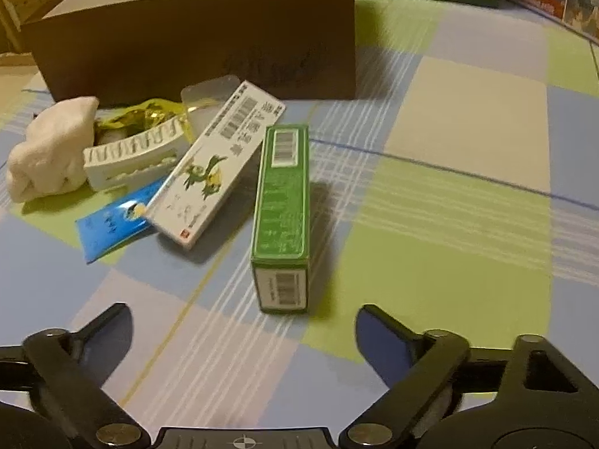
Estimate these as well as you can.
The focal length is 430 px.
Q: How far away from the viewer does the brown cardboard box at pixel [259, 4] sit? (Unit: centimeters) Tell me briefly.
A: The brown cardboard box at pixel [259, 4] is at a depth of 33 cm.
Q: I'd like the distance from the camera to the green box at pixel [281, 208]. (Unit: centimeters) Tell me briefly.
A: The green box at pixel [281, 208] is at a depth of 24 cm.
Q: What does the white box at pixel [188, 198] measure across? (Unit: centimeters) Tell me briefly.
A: The estimated width of the white box at pixel [188, 198] is 4 cm.
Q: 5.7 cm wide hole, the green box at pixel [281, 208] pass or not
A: Yep.
